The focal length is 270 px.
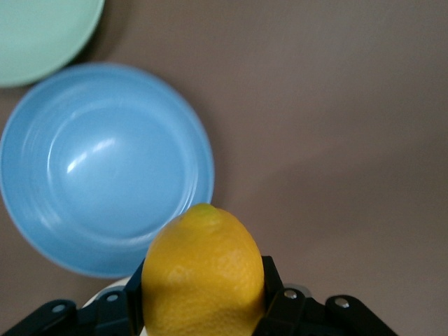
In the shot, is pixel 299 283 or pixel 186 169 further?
pixel 299 283

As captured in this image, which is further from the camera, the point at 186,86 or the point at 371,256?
the point at 371,256

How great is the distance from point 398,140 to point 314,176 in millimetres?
91

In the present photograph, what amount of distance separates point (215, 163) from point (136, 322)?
17.3 centimetres

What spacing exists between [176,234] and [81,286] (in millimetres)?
235

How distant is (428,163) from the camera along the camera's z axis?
27.4cm

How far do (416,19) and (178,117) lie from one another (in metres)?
0.243

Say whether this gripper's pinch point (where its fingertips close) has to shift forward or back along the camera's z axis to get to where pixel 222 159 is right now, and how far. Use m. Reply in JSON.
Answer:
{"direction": "forward", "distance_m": 0.106}

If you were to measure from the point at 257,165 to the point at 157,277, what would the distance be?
7.03 inches

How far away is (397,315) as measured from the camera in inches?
11.67

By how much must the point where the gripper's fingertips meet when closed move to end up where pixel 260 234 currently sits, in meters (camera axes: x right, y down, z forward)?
(0.047, 0.009, 0.118)

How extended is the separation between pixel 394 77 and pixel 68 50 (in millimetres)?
305

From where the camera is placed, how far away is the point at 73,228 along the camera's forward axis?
0.880 ft

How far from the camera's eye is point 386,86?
263 mm

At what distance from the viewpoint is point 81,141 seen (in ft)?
0.856

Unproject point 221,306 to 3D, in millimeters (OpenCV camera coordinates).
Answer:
(-2, 54, 105)

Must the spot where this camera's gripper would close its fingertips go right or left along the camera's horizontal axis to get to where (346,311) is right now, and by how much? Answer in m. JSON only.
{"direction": "right", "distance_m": 0.055}

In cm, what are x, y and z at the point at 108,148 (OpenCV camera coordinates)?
(-11.4, -2.0, 26.2)

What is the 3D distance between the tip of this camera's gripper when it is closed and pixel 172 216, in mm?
114

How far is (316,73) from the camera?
0.261 m

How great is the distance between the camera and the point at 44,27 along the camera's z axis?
24.8cm

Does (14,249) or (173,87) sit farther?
(14,249)

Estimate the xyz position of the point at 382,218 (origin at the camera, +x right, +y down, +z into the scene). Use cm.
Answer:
(16.4, 5.2, 28.1)

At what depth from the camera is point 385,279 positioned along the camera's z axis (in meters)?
0.291

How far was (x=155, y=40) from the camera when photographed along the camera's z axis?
0.834 ft
